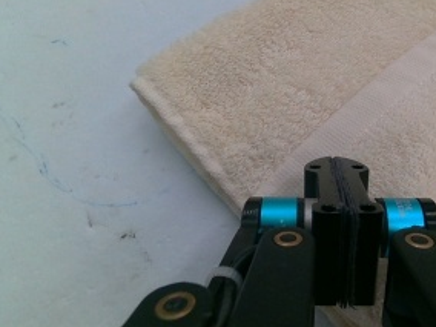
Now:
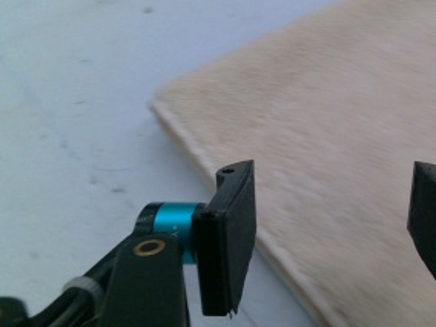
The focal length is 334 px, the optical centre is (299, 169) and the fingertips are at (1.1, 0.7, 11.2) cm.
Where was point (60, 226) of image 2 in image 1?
[54, 293]
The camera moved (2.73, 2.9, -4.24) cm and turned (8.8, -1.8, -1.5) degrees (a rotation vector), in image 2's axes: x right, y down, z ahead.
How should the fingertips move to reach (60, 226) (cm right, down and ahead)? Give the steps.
Match in image 1: (54, 293)
Lens distortion: small
Without the rotation = (54, 293) rotated by (-8.8, 1.8, 1.5) degrees = (49, 345)
Shift in y = 345 - 226 = 119 px
Pixels from centre = 345 - 169 = 176 px
Depth = (focal length * move down - pixels from centre * move ahead) / shift = (334 * 2.9 - 176 * (-4.24)) / 119 = (968.6 - (-746.24)) / 119 = 1714.84 / 119 = 14.4 cm
Right of the camera = (x - centre x) * depth / focal length = (60 - 299) * 14.4 / 334 = -10.3 cm
Down from the camera = (y - centre y) * depth / focal length = (226 - 169) * 14.4 / 334 = 2.5 cm
From the fingertips = (right, down, depth) - fingertips = (-10.3, 2.5, 14.4) - (1.1, 0.7, 11.2) = (-11.4, 1.8, 3.2) cm
Between the fingers? no
